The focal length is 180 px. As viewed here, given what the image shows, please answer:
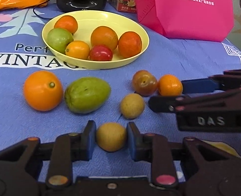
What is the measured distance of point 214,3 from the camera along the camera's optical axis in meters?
0.42

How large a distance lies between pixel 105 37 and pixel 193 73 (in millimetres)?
168

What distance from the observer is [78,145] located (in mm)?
103

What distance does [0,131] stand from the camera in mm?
159

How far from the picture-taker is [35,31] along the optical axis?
31.6 cm

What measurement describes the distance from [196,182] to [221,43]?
20.35 inches

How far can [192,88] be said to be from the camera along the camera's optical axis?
0.23m

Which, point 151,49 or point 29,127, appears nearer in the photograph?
point 29,127

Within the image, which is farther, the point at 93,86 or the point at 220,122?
the point at 93,86

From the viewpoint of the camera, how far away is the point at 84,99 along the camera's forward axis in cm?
17.7

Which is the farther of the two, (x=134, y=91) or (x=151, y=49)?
(x=151, y=49)

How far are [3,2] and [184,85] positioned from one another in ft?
1.48

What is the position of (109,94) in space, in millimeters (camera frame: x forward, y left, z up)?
(195, 12, 4)

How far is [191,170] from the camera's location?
0.263 feet

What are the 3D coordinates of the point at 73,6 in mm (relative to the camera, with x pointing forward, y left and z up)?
(407, 113, 223)

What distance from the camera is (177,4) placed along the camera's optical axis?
14.73 inches

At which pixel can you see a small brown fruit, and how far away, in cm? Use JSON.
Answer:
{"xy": [111, 136], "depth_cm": 15.0}

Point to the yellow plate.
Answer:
(136, 30)
